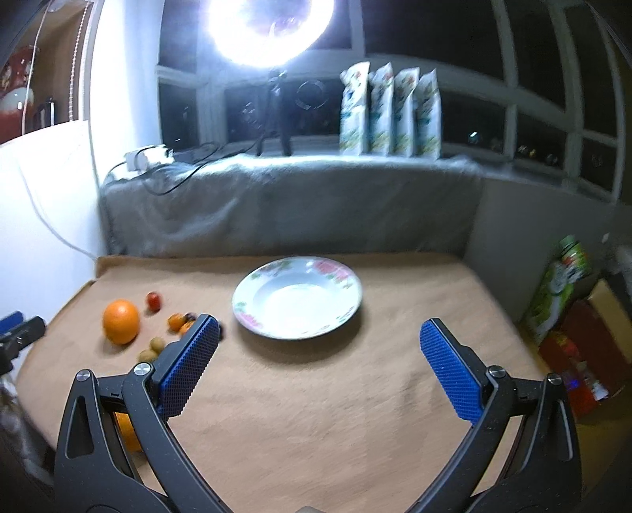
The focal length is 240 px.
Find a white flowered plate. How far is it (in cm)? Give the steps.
Pixel: (297, 298)
Opposite edges: (232, 298), (361, 298)
Size in pixels = 361 - 232 = 129 px
Actual size ≈ 18.0 cm
Depth = focal length · actual size / size in pixels = 240 · 18.0 / 129 = 33.5 cm
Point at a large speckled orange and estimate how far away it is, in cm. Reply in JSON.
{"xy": [121, 317], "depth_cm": 25.9}
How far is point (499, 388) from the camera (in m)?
0.053
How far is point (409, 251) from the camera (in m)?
0.443
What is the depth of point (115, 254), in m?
0.446
